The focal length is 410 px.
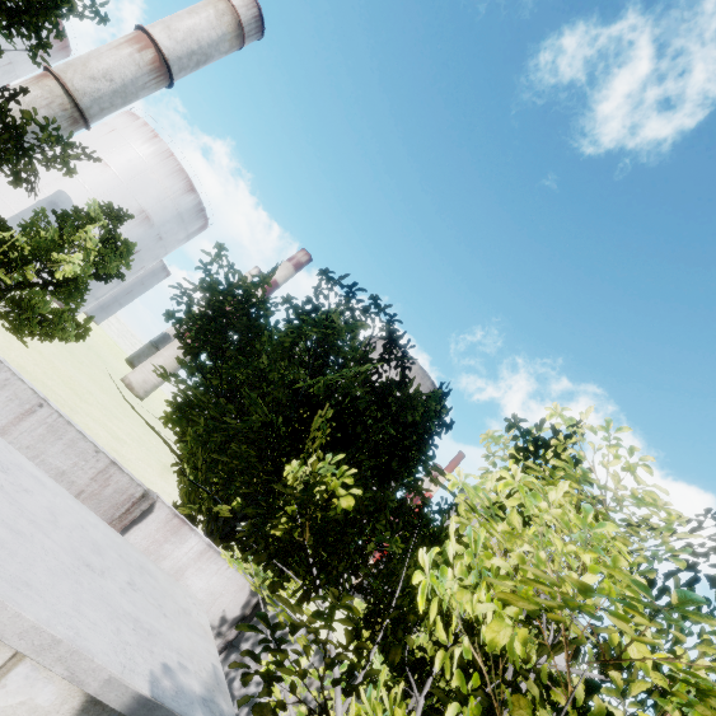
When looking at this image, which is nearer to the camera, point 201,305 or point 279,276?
point 201,305

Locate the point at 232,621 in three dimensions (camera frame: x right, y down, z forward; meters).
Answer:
(-2.20, 4.63, 6.91)

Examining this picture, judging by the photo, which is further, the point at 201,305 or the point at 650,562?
the point at 201,305

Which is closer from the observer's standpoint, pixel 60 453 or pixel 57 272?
pixel 60 453

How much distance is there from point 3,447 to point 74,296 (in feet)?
38.2

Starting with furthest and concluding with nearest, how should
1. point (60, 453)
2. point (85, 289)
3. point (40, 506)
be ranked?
point (85, 289) → point (60, 453) → point (40, 506)

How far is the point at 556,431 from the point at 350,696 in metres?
3.27

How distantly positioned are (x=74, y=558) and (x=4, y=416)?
9.84 ft

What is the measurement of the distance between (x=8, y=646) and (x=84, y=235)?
1380 centimetres

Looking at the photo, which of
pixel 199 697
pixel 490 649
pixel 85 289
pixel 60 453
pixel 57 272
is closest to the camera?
pixel 490 649

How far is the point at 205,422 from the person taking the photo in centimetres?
906

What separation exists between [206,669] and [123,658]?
3.97ft

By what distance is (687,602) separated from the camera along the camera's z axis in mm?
1306

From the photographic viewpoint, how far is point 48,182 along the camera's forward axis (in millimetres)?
71779

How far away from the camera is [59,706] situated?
8.49ft

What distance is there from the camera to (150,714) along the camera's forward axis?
2.79 metres

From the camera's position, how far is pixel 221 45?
4985 centimetres

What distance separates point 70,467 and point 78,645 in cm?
371

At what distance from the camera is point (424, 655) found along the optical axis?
1297 cm

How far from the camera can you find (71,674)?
8.36 ft

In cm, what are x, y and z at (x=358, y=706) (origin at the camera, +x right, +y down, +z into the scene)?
(0, 412, 462)

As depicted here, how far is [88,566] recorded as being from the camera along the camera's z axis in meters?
3.47

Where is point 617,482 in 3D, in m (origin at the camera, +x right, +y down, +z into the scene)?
(1.87, 0.91, 2.93)
